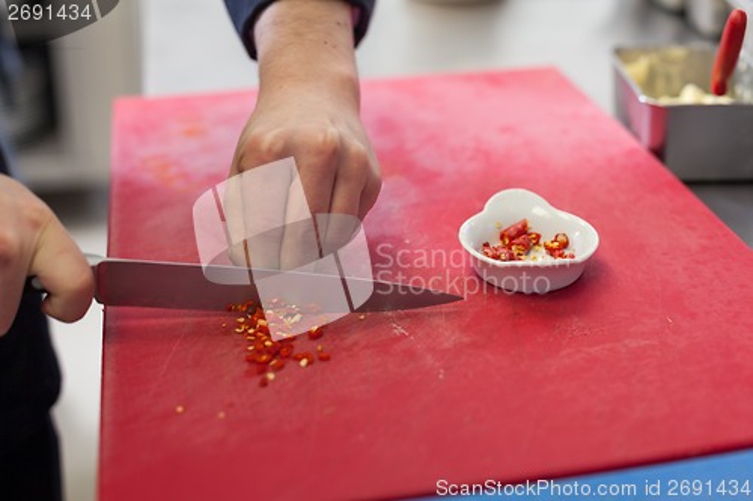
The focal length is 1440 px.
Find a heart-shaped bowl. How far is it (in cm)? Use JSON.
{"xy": [538, 258], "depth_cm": 88.1}
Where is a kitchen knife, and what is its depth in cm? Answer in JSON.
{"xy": [220, 295], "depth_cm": 84.8}
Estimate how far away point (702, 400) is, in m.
0.771
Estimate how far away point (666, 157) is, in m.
1.007
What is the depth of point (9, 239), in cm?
78.1
